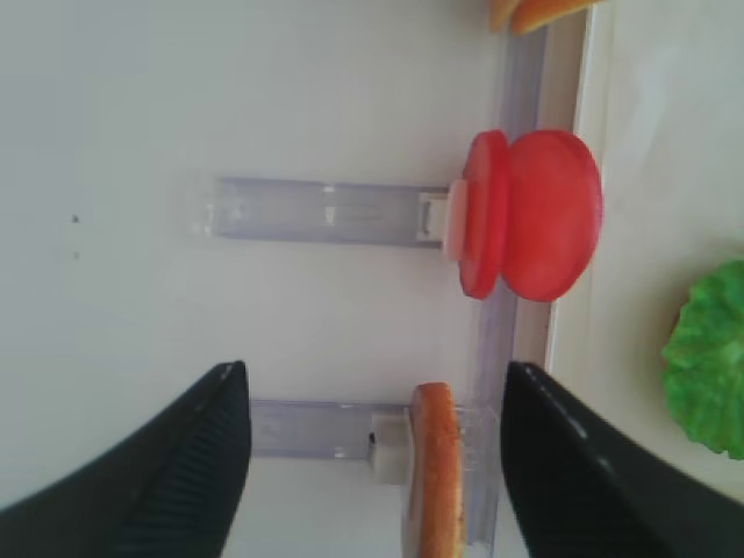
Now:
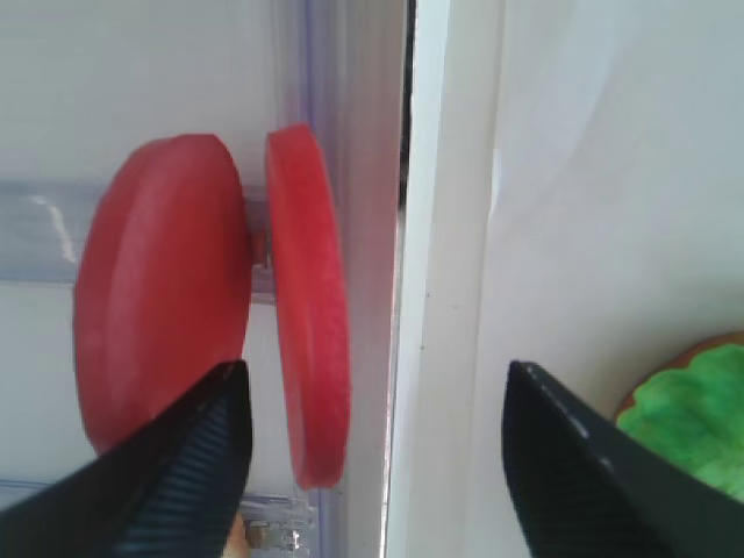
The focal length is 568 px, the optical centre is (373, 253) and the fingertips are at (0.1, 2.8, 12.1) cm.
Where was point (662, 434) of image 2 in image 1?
[705, 319]
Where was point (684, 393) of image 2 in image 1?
[714, 290]
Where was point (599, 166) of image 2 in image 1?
[658, 169]
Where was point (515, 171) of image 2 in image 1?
[615, 172]
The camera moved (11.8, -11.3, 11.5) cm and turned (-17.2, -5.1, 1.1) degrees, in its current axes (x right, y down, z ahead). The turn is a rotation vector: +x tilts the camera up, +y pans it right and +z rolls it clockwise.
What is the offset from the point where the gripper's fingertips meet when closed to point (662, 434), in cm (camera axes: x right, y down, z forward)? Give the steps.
In image 1: (705, 319)
Lens distortion: small
Without the rotation = (705, 319) rotated by (17.2, 5.1, -1.1) degrees = (781, 138)
Parallax in y = 138 - 434 = -296 px
Pixels from centre = 138 - 253 = -115 px
Depth = (focal length * move down - pixels from centre * move ahead) / parallax = (568 * (-11.3) - (-115) * 11.5) / (-296) = (-6418.4 - (-1322.5)) / (-296) = -5095.9 / (-296) = 17.2 cm
Right of the camera ≈ 8.6 cm
Down from the camera ≈ 5.4 cm
From the fingertips = (right, down, depth) - fingertips = (8.6, 5.4, 17.2) - (0.1, 2.8, 12.1) = (8.5, 2.6, 5.1) cm
Between the fingers? no
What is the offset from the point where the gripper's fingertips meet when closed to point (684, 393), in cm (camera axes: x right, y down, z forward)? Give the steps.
In image 1: (714, 290)
Lens distortion: small
Without the rotation = (714, 290) rotated by (17.2, 5.1, -1.1) degrees = (797, 106)
Parallax in y = 106 - 393 = -287 px
Pixels from centre = 106 - 253 = -147 px
Depth = (focal length * move down - pixels from centre * move ahead) / parallax = (568 * (-11.3) - (-147) * 11.5) / (-287) = (-6418.4 - (-1690.5)) / (-287) = -4727.9 / (-287) = 16.5 cm
Right of the camera ≈ 8.9 cm
Down from the camera ≈ 4.0 cm
From the fingertips = (right, down, depth) - fingertips = (8.9, 4.0, 16.5) - (0.1, 2.8, 12.1) = (8.8, 1.2, 4.4) cm
Between the fingers? no
